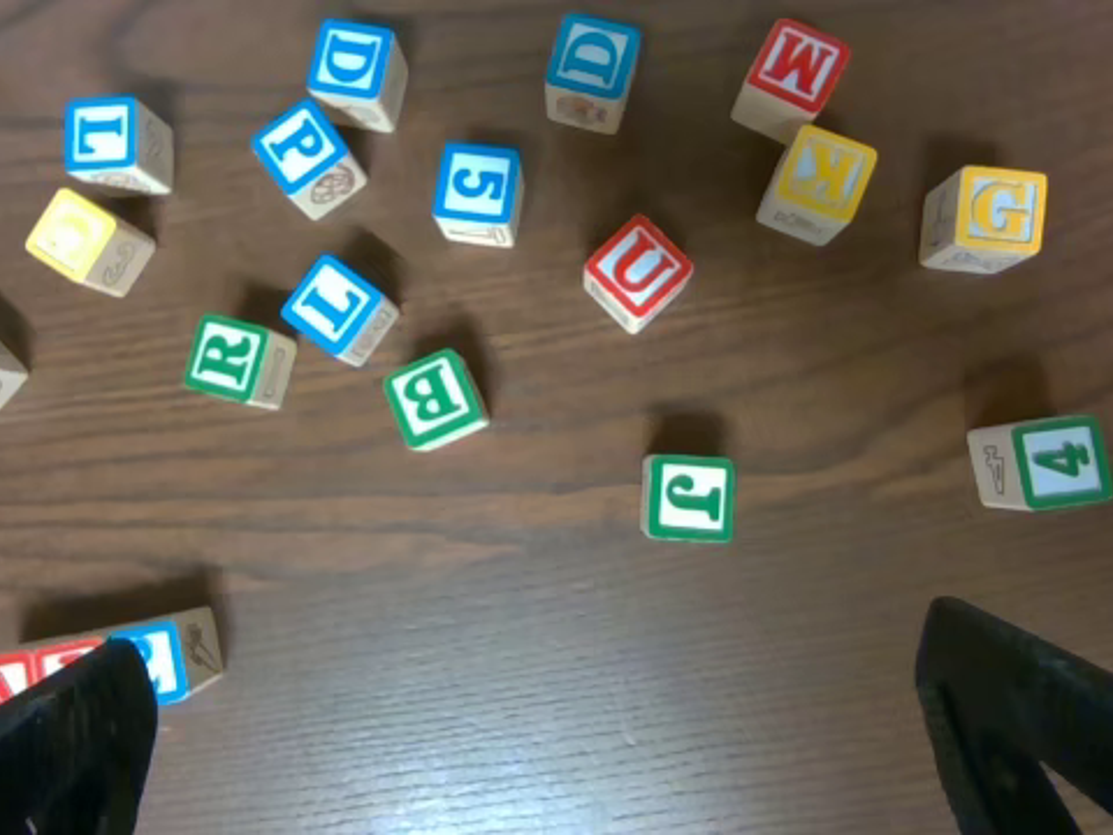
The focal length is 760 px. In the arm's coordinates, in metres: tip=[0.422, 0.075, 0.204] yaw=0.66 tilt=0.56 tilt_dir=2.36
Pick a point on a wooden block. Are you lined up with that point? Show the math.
Wooden block: at (84, 242)
Where the gripper would land: (556, 568)
Error right in the image ≈ -0.186 m
Error up in the image ≈ 0.128 m
Image right, in the arm's axes = (cos(yaw), sin(yaw)) = (cos(0.66), sin(0.66)) = (0.790, 0.613)
Image up, in the arm's axes = (-sin(yaw), cos(yaw)) = (-0.613, 0.790)
Move = error right × image right + error up × image up = -0.186 × (0.790, 0.613) + 0.128 × (-0.613, 0.790) = (-0.225, -0.013) m
New position = tip + move = (0.422, 0.075) + (-0.225, -0.013) = (0.197, 0.062) m
Distance to move = √((-0.225)² + (-0.013)²) = 0.225 m
Lined up (within 0.02 m)? 0.225 ≥ 0.02, so no
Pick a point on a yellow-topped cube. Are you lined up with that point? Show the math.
Yellow-topped cube: at (815, 193)
Where the gripper would land: (556, 568)
Error right in the image ≈ 0.098 m
Error up in the image ≈ 0.139 m
Image right, in the arm's axes = (cos(yaw), sin(yaw)) = (cos(0.66), sin(0.66)) = (0.790, 0.613)
Image up, in the arm's axes = (-sin(yaw), cos(yaw)) = (-0.613, 0.790)
Move = error right × image right + error up × image up = 0.098 × (0.790, 0.613) + 0.139 × (-0.613, 0.790) = (-0.008, 0.170) m
New position = tip + move = (0.422, 0.075) + (-0.008, 0.170) = (0.414, 0.245) m
Distance to move = √((-0.008)² + 0.170²) = 0.170 m
Lined up (within 0.02 m)? 0.170 ≥ 0.02, so no
